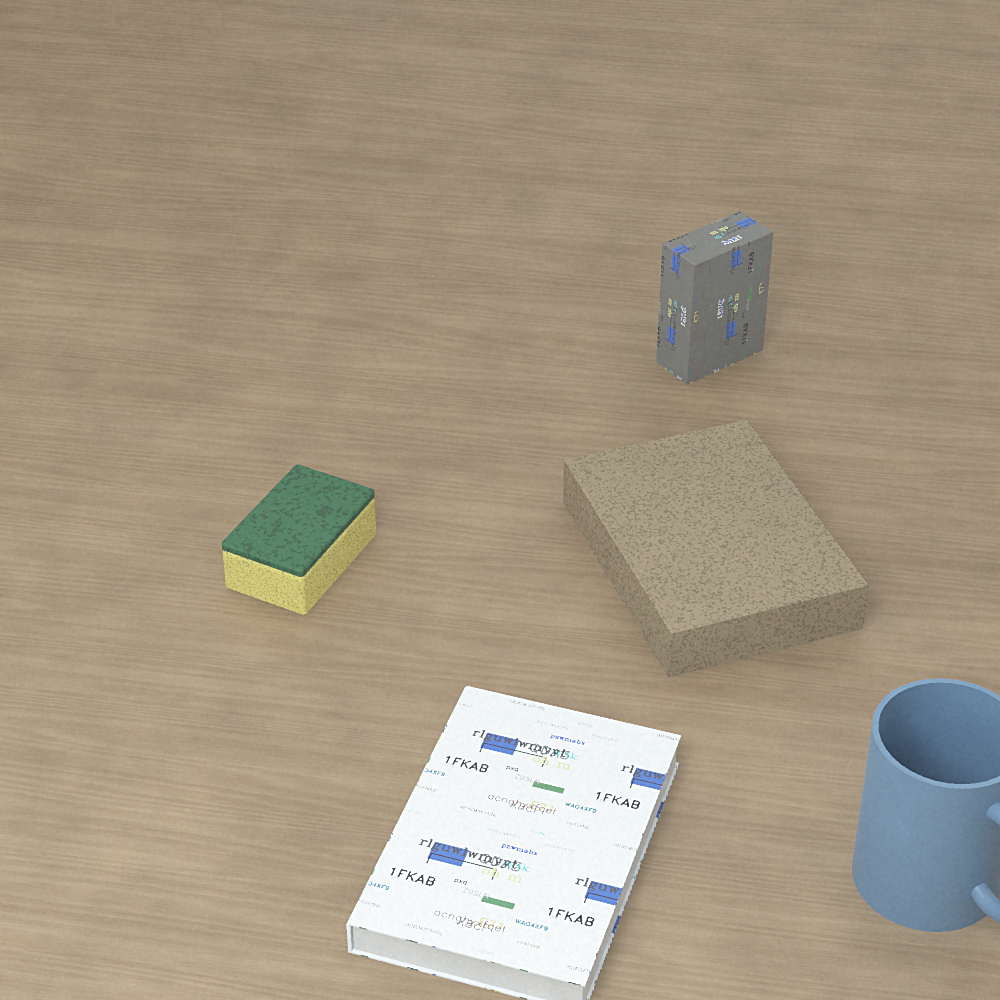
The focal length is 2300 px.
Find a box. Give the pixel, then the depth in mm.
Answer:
(713, 296), 1489 mm

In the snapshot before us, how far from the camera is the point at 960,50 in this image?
6.183 feet

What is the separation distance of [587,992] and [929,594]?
1.200ft

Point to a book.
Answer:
(517, 848)

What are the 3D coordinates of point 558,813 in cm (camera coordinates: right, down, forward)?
(3.0, 16.2, 119.0)

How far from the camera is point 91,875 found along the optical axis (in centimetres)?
118.6

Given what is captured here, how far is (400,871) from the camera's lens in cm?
115.9

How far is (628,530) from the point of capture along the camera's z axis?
53.08 inches

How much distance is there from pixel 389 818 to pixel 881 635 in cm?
31.4

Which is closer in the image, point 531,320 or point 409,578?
point 409,578

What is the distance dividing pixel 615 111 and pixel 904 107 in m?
0.228

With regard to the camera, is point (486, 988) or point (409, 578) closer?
point (486, 988)

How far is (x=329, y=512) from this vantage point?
136.0cm

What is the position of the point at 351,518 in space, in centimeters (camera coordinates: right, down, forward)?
(-8.8, 1.1, 135.8)

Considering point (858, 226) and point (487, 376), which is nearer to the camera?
point (487, 376)

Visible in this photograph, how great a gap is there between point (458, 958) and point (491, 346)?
1.778 ft

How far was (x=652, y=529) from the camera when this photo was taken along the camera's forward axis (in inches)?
53.11

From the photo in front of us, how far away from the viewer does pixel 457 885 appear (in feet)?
3.778

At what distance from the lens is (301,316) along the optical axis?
158.3 cm
